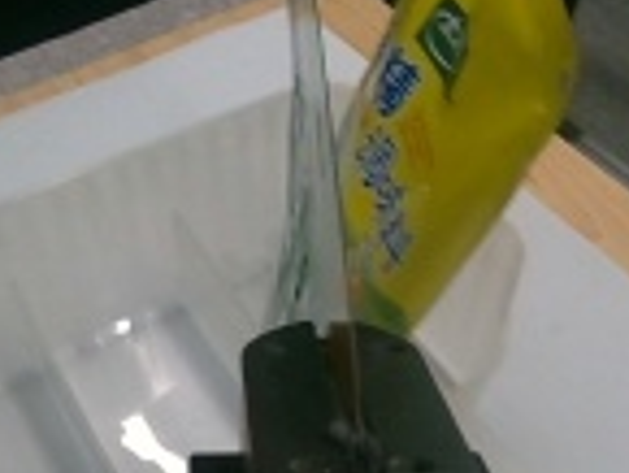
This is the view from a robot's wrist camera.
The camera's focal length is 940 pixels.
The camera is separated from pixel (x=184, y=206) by forty-two centimetres.
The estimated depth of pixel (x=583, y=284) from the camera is forty-seven centimetres.
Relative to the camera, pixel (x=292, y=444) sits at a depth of nine centimetres.
